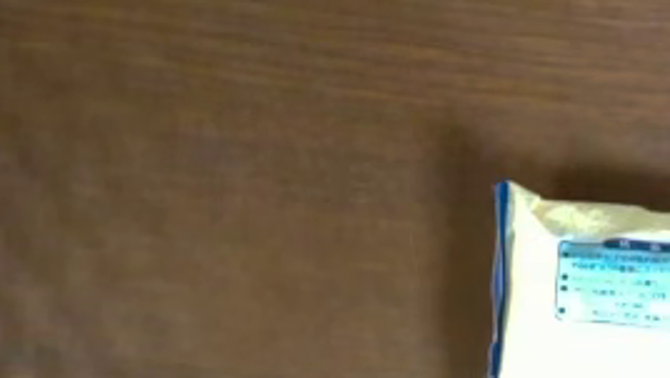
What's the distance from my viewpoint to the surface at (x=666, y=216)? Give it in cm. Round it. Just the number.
31

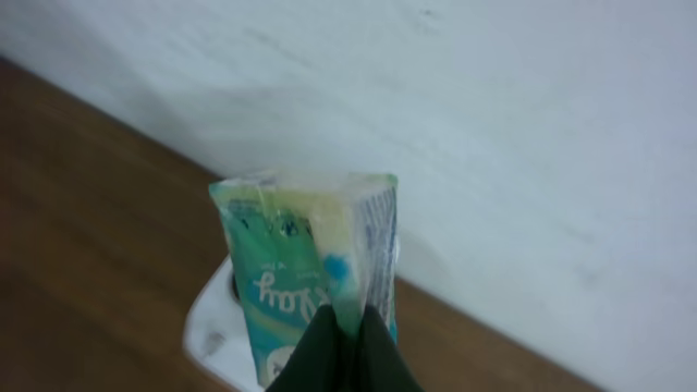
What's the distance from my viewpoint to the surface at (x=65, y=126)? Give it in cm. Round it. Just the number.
33

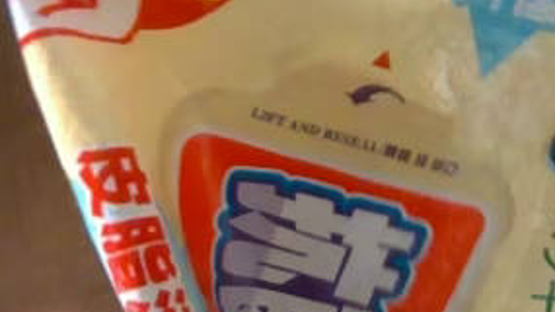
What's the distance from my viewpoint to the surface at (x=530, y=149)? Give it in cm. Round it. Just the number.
10

